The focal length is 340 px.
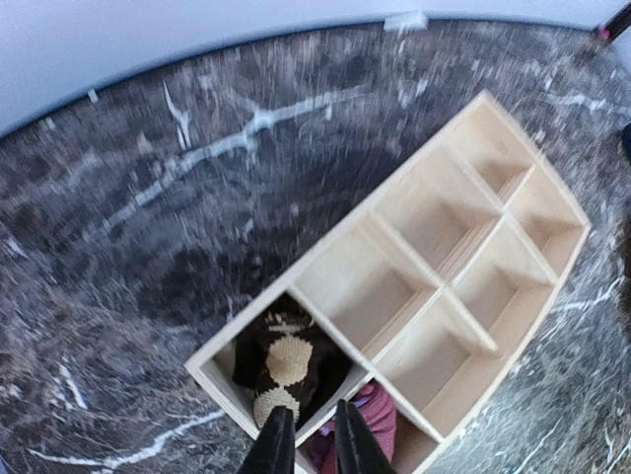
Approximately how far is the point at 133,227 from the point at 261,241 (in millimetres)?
104

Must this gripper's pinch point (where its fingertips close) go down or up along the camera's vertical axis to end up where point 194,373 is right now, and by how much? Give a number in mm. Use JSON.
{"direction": "down", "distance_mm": 26}

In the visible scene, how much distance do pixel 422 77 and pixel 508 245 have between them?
0.190 meters

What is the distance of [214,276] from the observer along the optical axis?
24.3 centimetres

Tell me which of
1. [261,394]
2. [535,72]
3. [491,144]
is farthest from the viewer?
[535,72]

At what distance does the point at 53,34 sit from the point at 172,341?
0.276 meters

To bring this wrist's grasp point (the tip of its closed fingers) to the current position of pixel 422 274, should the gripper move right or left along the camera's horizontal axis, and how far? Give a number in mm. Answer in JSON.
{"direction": "right", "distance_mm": 77}

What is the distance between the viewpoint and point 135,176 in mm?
252

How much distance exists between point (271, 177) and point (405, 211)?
112 millimetres

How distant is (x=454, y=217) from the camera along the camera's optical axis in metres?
0.273

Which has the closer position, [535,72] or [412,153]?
[412,153]

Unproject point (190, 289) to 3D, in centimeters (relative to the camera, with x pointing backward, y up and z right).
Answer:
(-23.9, -3.8, -8.7)

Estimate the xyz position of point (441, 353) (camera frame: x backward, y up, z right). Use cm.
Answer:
(-24.7, -9.2, 10.7)

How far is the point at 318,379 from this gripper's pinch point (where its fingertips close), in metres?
0.117

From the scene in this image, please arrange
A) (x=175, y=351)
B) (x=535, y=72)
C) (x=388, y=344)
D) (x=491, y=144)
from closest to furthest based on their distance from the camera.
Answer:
1. (x=388, y=344)
2. (x=175, y=351)
3. (x=491, y=144)
4. (x=535, y=72)

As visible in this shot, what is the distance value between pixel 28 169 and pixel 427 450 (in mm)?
406

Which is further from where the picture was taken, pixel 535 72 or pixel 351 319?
pixel 535 72

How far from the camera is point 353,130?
0.929ft

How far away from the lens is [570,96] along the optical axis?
34.4cm

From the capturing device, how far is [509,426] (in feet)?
0.791

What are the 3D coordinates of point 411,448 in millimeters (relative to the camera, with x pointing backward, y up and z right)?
(-197, -146, 72)

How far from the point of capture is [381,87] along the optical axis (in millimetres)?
298

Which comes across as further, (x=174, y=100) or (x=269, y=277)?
(x=174, y=100)

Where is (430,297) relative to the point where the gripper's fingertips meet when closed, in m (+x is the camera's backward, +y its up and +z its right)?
(-0.127, 0.012, 0.081)

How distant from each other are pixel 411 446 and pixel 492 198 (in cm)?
18.7

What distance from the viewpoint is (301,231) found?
0.258 m

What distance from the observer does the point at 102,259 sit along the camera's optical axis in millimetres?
235
